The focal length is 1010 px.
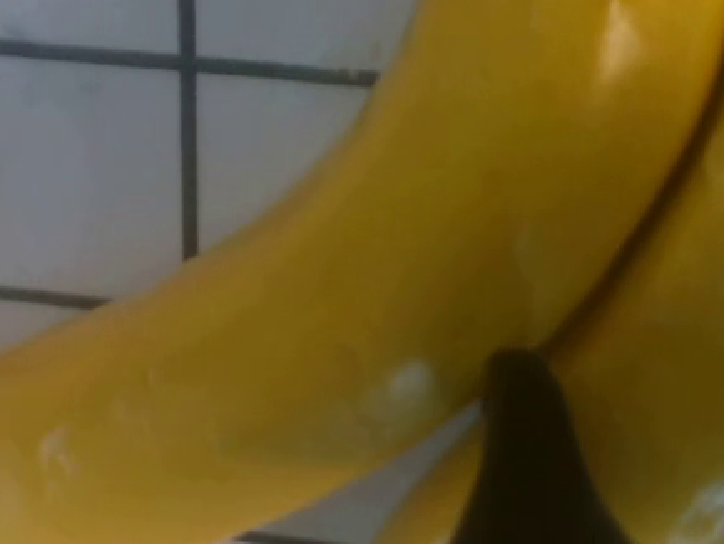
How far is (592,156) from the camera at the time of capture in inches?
4.32

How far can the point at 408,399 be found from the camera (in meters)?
0.12

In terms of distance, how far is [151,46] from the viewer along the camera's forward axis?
0.504ft

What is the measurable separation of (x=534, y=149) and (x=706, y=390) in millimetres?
32

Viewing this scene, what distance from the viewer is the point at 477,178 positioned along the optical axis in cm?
11.2

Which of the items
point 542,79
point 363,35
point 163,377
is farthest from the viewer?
point 363,35

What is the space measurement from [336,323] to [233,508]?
2.9 centimetres

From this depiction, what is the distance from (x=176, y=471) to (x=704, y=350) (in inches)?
2.56

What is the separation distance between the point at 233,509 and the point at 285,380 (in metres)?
0.02

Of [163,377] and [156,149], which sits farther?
[156,149]

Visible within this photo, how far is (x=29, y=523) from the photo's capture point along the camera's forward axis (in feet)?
0.44

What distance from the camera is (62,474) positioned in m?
0.13

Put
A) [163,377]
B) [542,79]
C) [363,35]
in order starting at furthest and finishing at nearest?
1. [363,35]
2. [163,377]
3. [542,79]

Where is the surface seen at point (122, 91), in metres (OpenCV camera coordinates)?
(-0.037, -0.028, 0.157)

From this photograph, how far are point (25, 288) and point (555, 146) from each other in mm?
101

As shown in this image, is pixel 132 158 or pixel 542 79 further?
pixel 132 158

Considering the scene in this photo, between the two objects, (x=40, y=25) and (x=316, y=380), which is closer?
(x=316, y=380)

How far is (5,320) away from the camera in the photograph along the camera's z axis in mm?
175

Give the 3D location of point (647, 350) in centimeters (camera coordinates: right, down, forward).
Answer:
(3.1, 0.9, 11.1)

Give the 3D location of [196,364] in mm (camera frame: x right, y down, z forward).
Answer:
(-21, 11, 126)

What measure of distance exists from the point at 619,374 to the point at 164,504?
59mm

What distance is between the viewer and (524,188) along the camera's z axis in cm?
11.2

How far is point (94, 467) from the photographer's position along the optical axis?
130 millimetres
